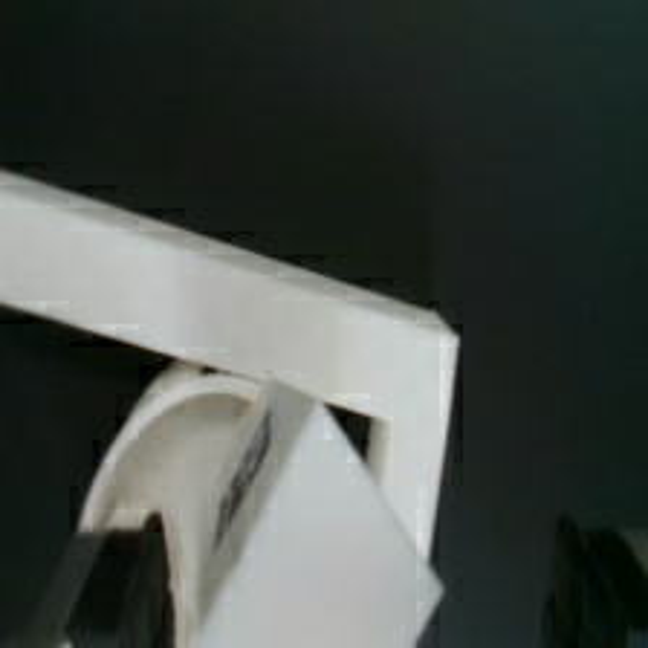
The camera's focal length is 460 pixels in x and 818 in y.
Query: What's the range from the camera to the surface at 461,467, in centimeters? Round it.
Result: Approximately 19 centimeters.
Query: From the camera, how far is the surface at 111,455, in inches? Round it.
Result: The surface at 111,455 sits about 6 inches away.
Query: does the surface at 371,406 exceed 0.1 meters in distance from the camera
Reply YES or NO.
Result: YES
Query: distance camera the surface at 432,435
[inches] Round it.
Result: I'd say 6 inches.
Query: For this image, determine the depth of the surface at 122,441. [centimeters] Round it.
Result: Approximately 15 centimeters.
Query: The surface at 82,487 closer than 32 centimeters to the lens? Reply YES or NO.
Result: YES
